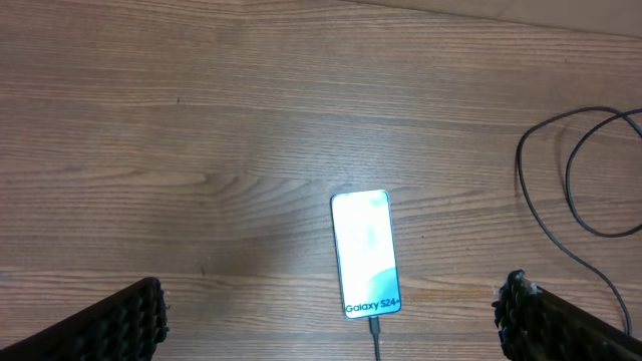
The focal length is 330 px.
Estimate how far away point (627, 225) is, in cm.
48.1
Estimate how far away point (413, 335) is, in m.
0.425
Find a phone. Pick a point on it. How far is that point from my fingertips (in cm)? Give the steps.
Where the fingertips would meet: at (318, 296), depth ≈ 9.5 cm
Phone: at (362, 214), depth ≈ 42.1 cm
Ahead = object depth - fingertip depth = 42.1 - 9.5 = 32.6 cm
Right of the fingertips ≈ 5.3 cm
Down from the fingertips ≈ 0.9 cm
Distance = √(ahead² + right² + down²) = √(32.6² + 5.3² + 0.9²) = 33.0 cm
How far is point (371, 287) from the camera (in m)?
0.415
